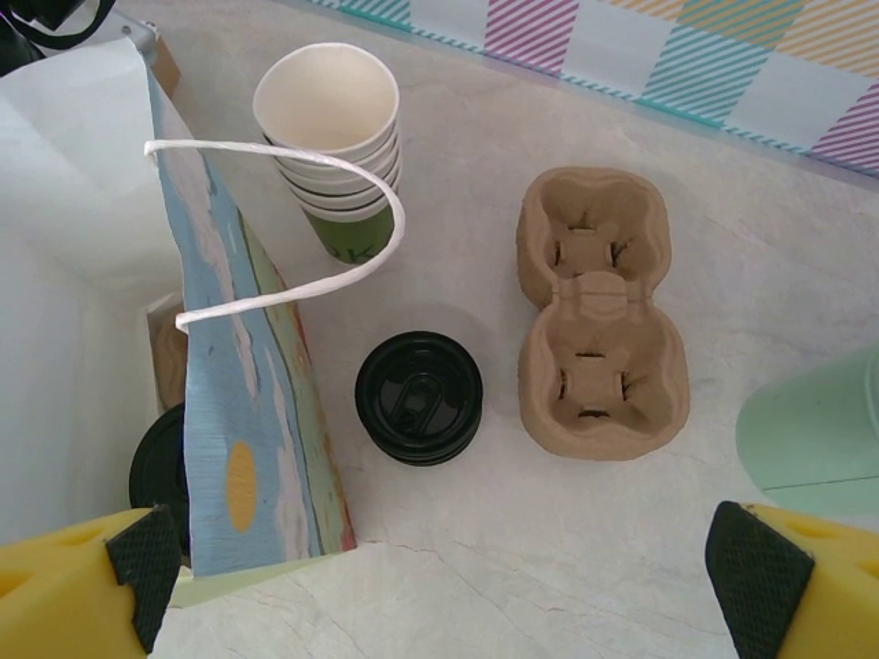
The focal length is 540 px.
* **the bag at (102, 220) depth (from camera):** 298 millimeters
* **the bag at (102, 220) lateral position vs fingertips:** 187 millimeters to the left
* **sideways move to the black lid at (419, 383):** 13 millimeters to the left
* **forward gap from the fingertips along the gripper's axis to the black lid at (419, 383):** 273 millimeters
